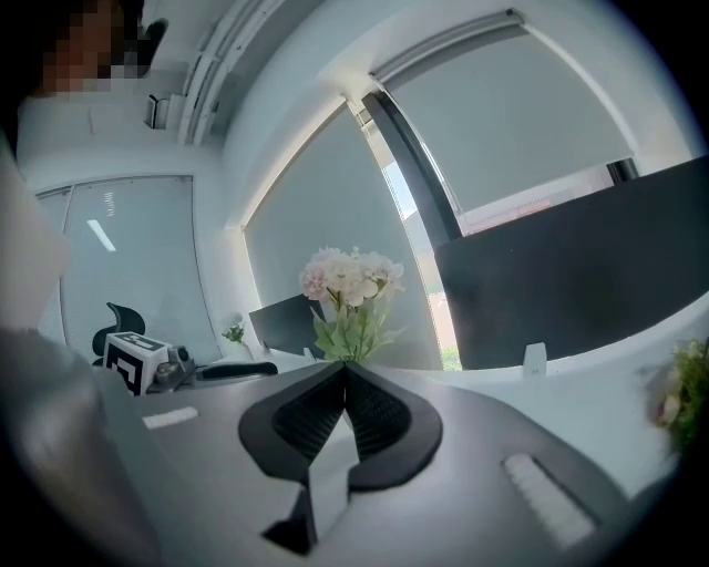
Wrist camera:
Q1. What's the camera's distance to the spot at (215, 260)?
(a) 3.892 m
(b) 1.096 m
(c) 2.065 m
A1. b

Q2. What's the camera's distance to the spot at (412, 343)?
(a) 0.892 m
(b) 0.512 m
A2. b

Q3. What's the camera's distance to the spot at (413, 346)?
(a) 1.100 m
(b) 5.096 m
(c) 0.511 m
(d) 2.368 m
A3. c

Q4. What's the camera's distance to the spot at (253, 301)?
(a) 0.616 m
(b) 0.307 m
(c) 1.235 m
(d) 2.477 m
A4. c

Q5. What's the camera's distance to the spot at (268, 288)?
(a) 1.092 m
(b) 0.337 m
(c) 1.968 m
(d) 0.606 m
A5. a

